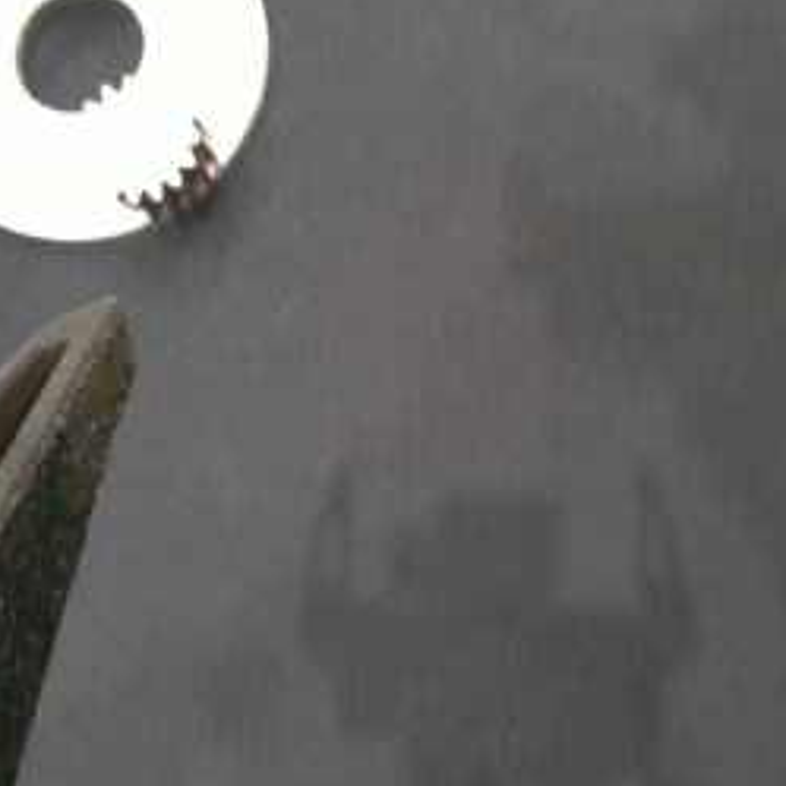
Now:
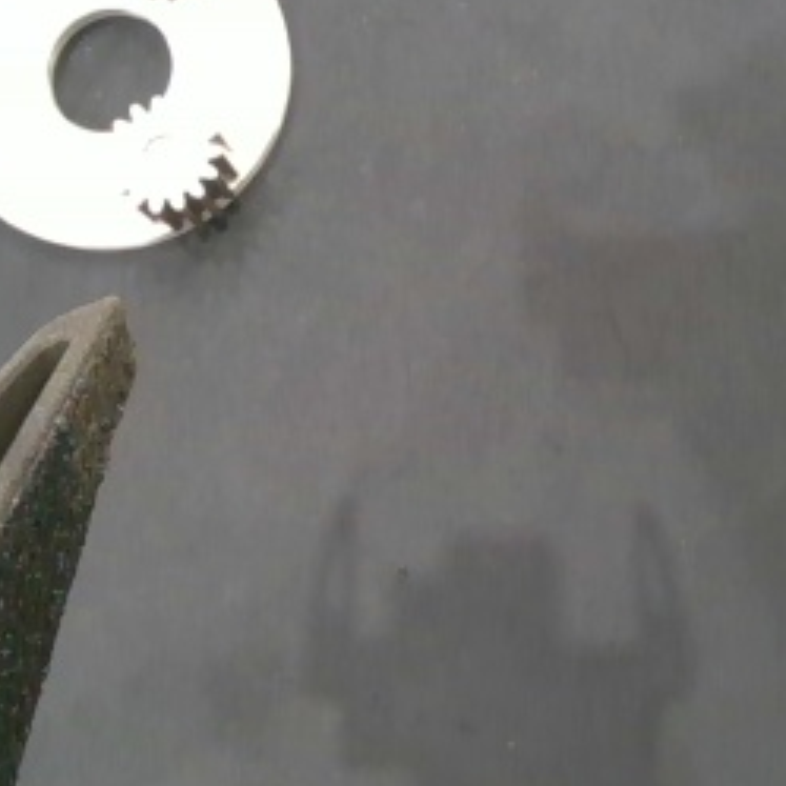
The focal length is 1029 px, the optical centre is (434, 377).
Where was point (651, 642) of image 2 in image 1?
[653, 630]
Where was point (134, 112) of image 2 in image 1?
[105, 92]
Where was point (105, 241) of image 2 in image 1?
[83, 233]
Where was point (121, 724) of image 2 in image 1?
[116, 725]
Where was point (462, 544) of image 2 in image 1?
[458, 535]
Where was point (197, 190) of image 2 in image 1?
[176, 180]
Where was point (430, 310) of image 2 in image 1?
[420, 295]
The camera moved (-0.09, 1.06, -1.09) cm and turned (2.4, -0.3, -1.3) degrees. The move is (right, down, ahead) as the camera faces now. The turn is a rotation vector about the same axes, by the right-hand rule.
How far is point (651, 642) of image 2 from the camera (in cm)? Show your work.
Same point in image 1: (653, 630)
Lens distortion: small
Without the rotation = (653, 630) rotated by (-2.4, 0.3, 1.3) degrees = (655, 682)
Shift in y = 682 - 642 = 40 px
Pixels from centre = 682 - 377 = 305 px
Depth = (focal length · move down - pixels from centre · move ahead) / shift = (1029 · 1.06 - 305 · (-1.09)) / 40 = (1090.74 - (-332.45)) / 40 = 1423.19 / 40 = 35.6 cm
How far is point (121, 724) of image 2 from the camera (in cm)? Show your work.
Same point in image 1: (116, 725)
Lens distortion: small
Without the rotation = (116, 725) rotated by (-2.4, 0.3, 1.3) degrees = (109, 766)
Shift in y = 766 - 724 = 42 px
Pixels from centre = 766 - 377 = 389 px
Depth = (focal length · move down - pixels from centre · move ahead) / shift = (1029 · 1.06 - 389 · (-1.09)) / 42 = (1090.74 - (-424.01)) / 42 = 1514.75 / 42 = 36.1 cm
